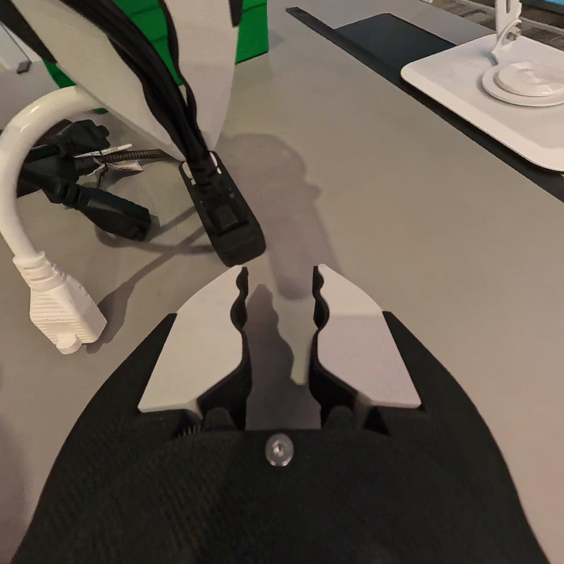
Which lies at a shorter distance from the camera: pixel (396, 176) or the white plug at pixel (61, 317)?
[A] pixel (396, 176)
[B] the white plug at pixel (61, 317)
[B]

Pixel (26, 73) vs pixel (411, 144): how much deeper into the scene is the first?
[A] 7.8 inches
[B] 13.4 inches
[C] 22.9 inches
[A]

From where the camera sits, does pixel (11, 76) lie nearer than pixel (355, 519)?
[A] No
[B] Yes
[A]

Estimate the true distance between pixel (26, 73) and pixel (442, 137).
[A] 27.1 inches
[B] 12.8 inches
[A]

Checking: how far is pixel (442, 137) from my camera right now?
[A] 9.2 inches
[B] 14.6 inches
[A]

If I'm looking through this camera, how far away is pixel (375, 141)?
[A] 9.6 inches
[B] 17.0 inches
[A]

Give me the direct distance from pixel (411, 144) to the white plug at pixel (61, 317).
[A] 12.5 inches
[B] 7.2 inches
[A]

